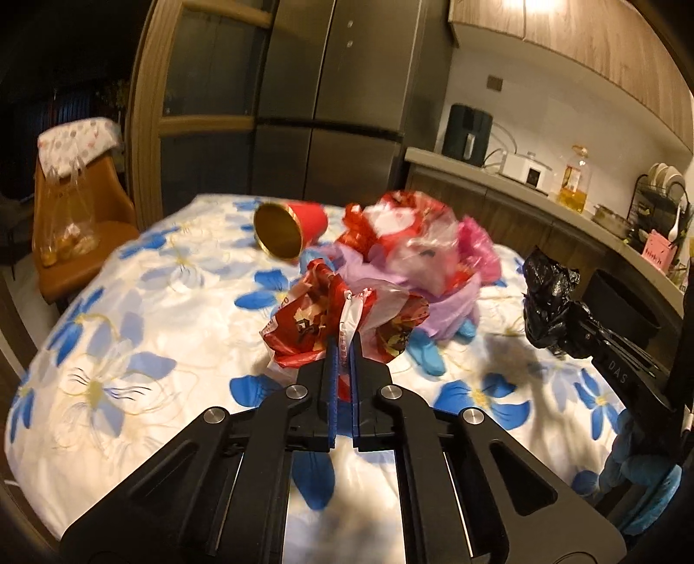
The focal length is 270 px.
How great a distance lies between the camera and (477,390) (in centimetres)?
18.9

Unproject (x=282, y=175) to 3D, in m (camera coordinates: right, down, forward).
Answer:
(-0.275, -0.452, 1.100)

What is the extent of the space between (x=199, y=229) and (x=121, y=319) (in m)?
0.203

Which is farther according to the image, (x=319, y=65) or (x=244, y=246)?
(x=319, y=65)

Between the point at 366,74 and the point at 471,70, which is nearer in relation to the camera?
the point at 366,74

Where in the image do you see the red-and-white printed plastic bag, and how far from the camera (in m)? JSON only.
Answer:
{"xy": [321, 317], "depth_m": 0.137}

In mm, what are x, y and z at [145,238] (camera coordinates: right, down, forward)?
(-305, -57, 318)

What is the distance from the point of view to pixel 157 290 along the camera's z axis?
207 mm

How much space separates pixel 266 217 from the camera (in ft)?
1.008

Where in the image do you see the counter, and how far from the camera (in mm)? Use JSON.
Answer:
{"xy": [538, 204], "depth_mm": 742}

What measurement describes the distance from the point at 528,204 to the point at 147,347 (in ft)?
3.547

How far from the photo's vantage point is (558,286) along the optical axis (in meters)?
0.164

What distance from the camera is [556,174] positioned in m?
1.020

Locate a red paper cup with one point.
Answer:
[291,230]

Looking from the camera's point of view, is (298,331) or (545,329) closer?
(298,331)

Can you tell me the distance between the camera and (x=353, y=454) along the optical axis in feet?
0.418

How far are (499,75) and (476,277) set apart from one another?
1.518 m

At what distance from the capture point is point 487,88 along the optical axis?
1.033 meters

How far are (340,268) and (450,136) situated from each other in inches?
47.49

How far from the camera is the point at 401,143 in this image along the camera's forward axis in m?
0.862
